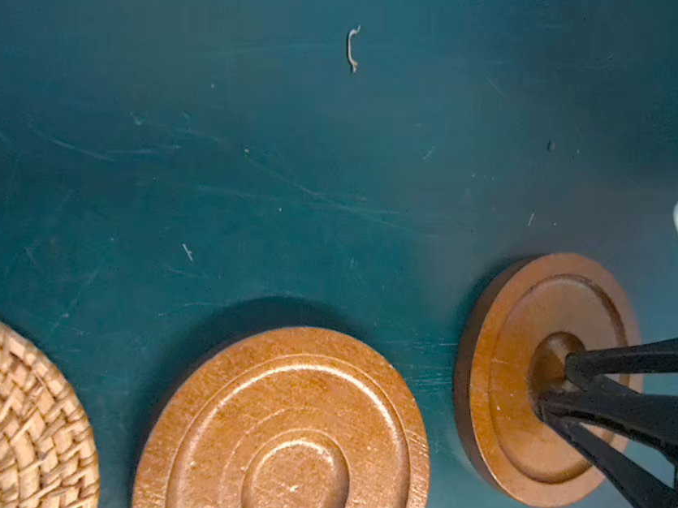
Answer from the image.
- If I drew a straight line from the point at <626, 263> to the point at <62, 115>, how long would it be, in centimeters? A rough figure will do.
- 25 cm.
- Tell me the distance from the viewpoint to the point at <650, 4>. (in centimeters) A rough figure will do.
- 27 cm.
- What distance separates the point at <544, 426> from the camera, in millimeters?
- 237 mm.
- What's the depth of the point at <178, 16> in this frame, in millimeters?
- 178 mm.
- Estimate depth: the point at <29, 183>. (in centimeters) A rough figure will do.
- 16 cm.
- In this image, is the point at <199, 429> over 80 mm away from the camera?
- Yes.
